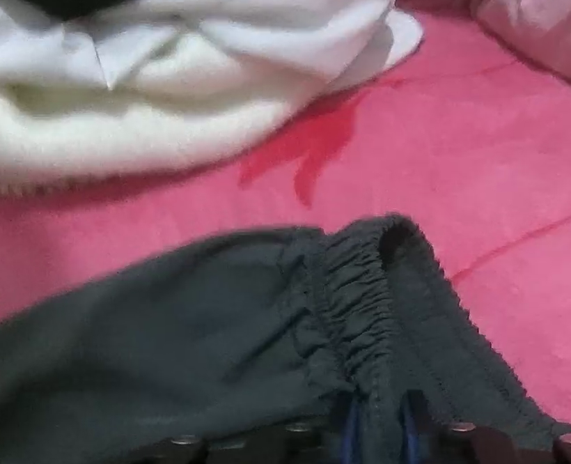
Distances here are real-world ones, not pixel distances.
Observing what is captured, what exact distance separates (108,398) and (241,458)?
0.084 m

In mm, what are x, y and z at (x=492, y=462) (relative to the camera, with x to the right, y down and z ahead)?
(33, 37, 73)

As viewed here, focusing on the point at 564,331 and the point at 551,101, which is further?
the point at 551,101

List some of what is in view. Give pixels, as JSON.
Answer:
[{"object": "gathered elastic waistband", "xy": [363, 303]}]

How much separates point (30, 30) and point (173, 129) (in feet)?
0.308

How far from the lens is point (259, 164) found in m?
0.250

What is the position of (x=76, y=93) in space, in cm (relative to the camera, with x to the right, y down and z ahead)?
(-10.7, -7.0, 24.1)

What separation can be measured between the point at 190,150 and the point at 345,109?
0.083 m

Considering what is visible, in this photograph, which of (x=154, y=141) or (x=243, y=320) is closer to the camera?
(x=243, y=320)

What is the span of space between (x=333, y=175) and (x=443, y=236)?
6.2 centimetres

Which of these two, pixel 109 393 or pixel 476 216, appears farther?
pixel 476 216

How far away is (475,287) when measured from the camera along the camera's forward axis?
17.5 centimetres

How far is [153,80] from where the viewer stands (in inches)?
9.56

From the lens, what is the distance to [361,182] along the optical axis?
8.89 inches

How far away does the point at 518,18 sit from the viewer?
28.4cm

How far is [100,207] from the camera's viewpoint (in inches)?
9.75

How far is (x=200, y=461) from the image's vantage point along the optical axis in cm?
7.6

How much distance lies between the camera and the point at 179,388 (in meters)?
0.147
